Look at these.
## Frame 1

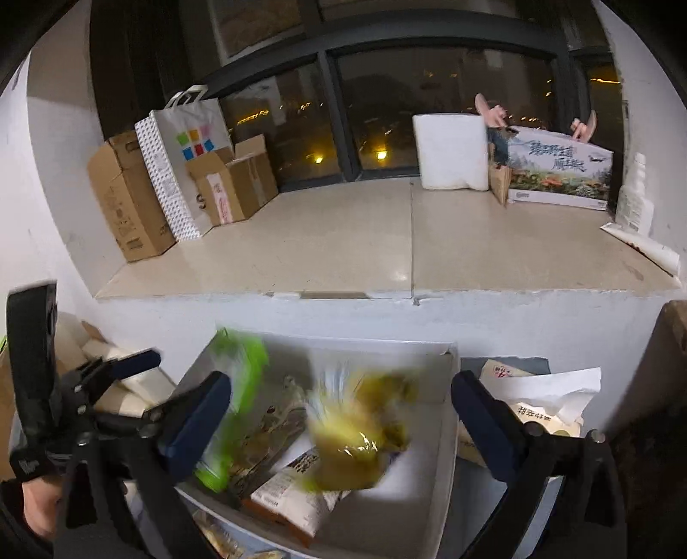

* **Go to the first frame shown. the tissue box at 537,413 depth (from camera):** 17.2cm
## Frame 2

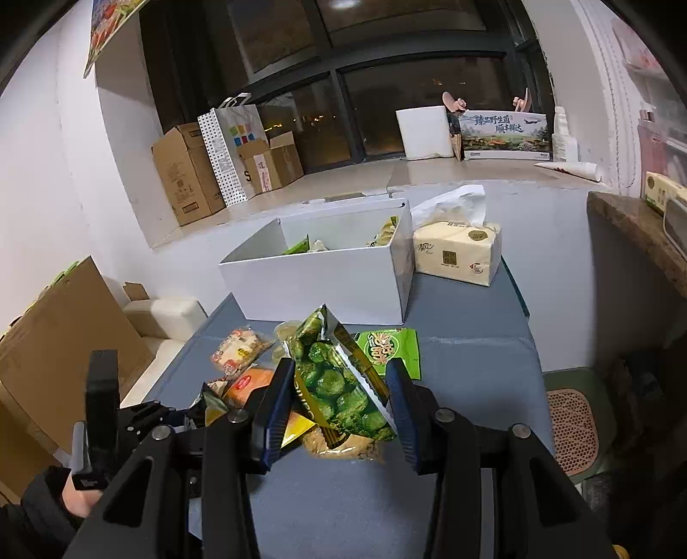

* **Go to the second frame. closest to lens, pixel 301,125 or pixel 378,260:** pixel 378,260
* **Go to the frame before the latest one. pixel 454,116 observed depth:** 42.2cm
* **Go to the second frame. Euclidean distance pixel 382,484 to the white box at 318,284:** 25.5cm
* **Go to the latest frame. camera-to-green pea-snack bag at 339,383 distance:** 9.6cm
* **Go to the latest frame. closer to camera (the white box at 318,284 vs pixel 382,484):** pixel 382,484
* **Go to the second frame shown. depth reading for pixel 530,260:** 48.0cm
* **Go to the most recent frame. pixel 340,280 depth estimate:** 33.8cm
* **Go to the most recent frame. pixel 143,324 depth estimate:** 103.8cm
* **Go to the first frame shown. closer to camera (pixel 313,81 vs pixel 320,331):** pixel 320,331
